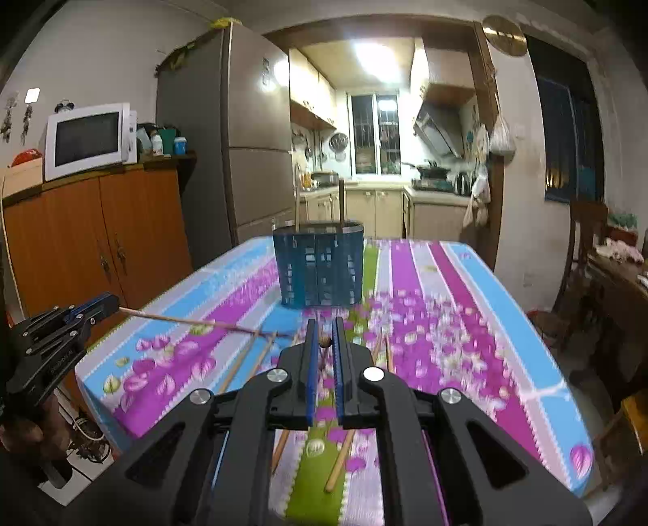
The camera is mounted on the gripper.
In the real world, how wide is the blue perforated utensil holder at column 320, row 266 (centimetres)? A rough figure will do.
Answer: The blue perforated utensil holder at column 320, row 266: about 15cm.
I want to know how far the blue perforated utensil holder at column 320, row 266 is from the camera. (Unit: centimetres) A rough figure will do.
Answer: Somewhere near 40cm.
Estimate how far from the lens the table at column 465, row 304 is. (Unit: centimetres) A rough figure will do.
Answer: Around 41cm.
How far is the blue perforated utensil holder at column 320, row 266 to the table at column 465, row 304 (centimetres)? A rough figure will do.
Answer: About 28cm.
